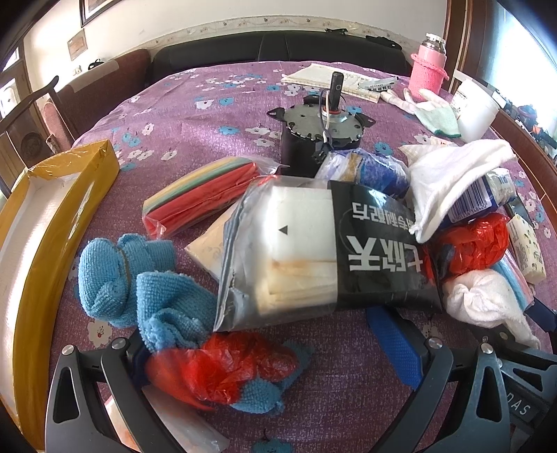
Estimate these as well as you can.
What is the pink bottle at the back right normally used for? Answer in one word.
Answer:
Drinking
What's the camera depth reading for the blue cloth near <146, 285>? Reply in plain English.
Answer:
That's 0.068 meters.
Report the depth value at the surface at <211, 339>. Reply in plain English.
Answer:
Maybe 0.069 meters.
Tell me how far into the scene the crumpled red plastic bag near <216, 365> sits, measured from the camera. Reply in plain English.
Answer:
That's 0.061 meters.
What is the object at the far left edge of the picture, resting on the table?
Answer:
It is a yellow box with a white inside.
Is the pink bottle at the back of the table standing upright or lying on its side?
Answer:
The pink bottle is standing upright.
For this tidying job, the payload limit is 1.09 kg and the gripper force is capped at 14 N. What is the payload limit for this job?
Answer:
1.09 kg
